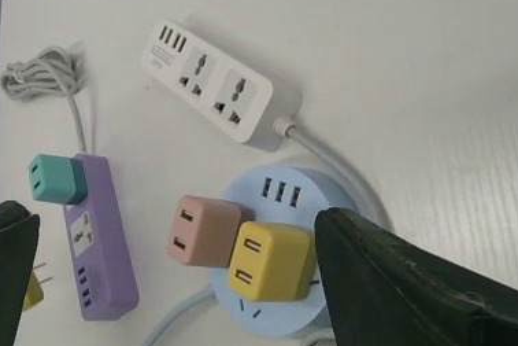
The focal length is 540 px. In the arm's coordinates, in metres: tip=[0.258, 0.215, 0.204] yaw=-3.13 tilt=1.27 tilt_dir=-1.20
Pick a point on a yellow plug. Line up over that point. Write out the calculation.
Yellow plug: pixel (273, 262)
Spot straight below the gripper: (466, 250)
Error right in the picture ≈ -0.072 m
Error up in the picture ≈ -0.006 m
Picture right, in the arm's axes = (cos(yaw), sin(yaw)) = (cos(-3.13), sin(-3.13)) = (-1.000, -0.012)
Picture up, in the arm's axes = (-sin(yaw), cos(yaw)) = (0.012, -1.000)
Move = error right · picture right + error up · picture up = -0.072 · (-1.000, -0.012) + (-0.006) · (0.012, -1.000) = (0.072, 0.007) m
New position = tip + move = (0.258, 0.215) + (0.072, 0.007) = (0.330, 0.222) m
Distance to move = √(0.072² + 0.007²) = 0.072 m
Already lined up (within 0.02 m)? 0.072 ≥ 0.02, so no
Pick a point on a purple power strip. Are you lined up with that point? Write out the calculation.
Purple power strip: pixel (93, 221)
Spot straight below the gripper: (466, 250)
Error right in the picture ≈ -0.310 m
Error up in the picture ≈ 0.038 m
Picture right, in the arm's axes = (cos(yaw), sin(yaw)) = (cos(-3.13), sin(-3.13)) = (-1.000, -0.012)
Picture up, in the arm's axes = (-sin(yaw), cos(yaw)) = (0.012, -1.000)
Move = error right · picture right + error up · picture up = -0.310 · (-1.000, -0.012) + 0.038 · (0.012, -1.000) = (0.310, -0.034) m
New position = tip + move = (0.258, 0.215) + (0.310, -0.034) = (0.568, 0.181) m
Distance to move = √(0.310² + (-0.034)²) = 0.312 m
Lined up (within 0.02 m)? 0.312 ≥ 0.02, so no
